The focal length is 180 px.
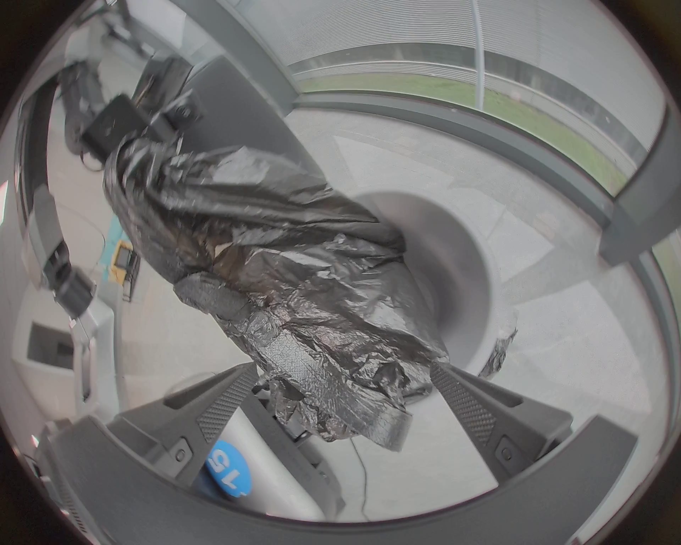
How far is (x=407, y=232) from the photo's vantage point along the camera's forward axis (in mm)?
217

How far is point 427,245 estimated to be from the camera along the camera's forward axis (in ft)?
0.68

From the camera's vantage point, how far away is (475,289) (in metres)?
0.15

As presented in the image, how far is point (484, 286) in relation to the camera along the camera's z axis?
132 millimetres

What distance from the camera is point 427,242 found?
20.4 centimetres

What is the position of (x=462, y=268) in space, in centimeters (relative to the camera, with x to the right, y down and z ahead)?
(12.4, -0.5, 16.6)

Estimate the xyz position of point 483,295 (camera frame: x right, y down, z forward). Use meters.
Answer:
(0.124, 0.020, 0.134)

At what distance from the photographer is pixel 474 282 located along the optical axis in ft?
0.48

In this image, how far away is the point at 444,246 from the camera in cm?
18.2

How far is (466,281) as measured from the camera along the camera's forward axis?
0.531 feet

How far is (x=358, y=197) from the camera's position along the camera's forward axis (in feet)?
0.64
